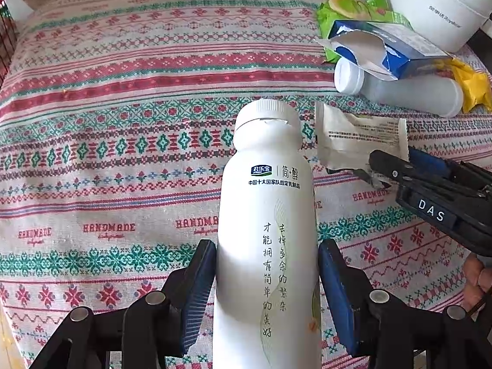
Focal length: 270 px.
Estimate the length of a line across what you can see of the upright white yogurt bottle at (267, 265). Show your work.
Physical size ≈ 4.1 cm
Endpoints: (216, 265), (317, 265)
Apparent size = 317 - 216 = 101 px
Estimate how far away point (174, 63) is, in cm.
23.1
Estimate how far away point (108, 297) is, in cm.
14.0
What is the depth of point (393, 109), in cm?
26.7
